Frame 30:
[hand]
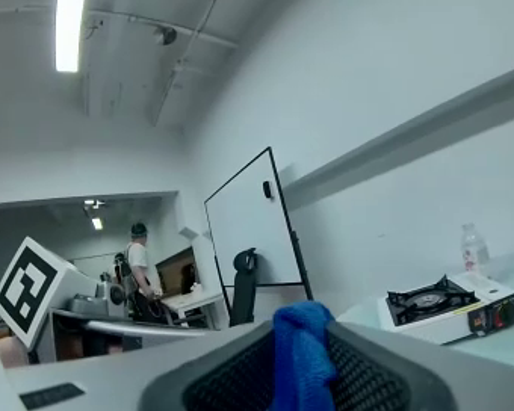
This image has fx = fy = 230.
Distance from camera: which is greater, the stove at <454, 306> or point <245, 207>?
point <245, 207>
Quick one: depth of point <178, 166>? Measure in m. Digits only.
3.03
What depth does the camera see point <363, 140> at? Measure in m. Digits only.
1.04
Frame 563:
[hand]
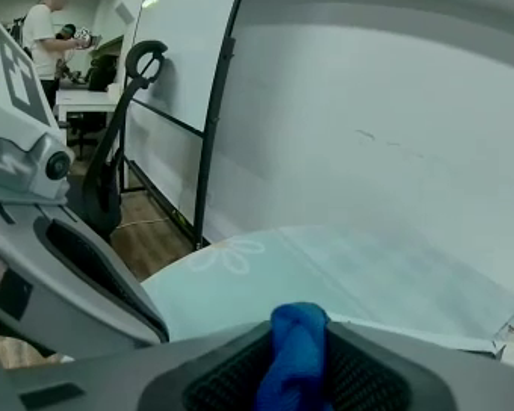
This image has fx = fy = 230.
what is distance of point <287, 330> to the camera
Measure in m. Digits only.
0.10
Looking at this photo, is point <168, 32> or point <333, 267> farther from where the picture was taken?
point <168, 32>
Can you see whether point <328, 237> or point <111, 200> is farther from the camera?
point <111, 200>
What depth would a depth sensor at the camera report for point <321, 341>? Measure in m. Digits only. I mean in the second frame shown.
0.09
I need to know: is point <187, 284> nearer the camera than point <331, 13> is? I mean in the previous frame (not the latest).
no
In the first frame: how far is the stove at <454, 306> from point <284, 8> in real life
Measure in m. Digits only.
2.07
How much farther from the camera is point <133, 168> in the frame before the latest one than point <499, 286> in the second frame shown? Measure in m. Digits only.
2.35
